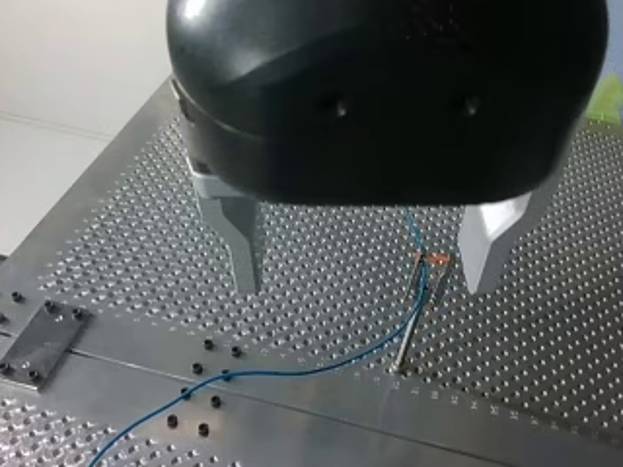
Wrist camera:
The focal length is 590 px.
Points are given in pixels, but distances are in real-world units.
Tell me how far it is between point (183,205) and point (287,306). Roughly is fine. 213 mm
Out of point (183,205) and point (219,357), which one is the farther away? point (183,205)
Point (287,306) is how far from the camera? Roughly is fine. 661 mm
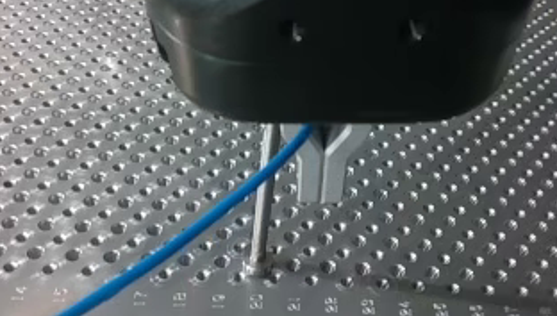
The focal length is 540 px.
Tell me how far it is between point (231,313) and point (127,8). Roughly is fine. 332 mm
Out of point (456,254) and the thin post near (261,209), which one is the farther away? point (456,254)
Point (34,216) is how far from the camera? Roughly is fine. 312 mm
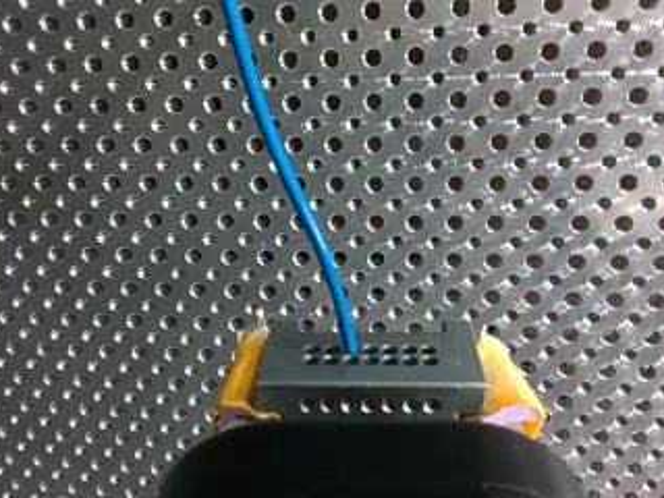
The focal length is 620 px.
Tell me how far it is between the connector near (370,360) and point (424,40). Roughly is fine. 211 mm
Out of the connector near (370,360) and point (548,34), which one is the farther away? point (548,34)
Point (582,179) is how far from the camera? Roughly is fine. 298 mm
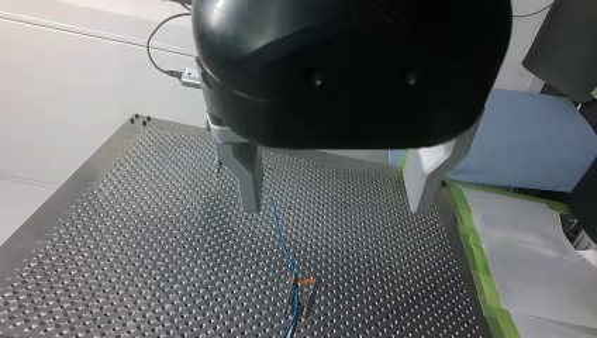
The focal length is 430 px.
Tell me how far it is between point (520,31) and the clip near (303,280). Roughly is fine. 1340 mm
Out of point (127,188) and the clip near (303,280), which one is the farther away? point (127,188)
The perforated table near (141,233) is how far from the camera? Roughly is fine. 741 mm
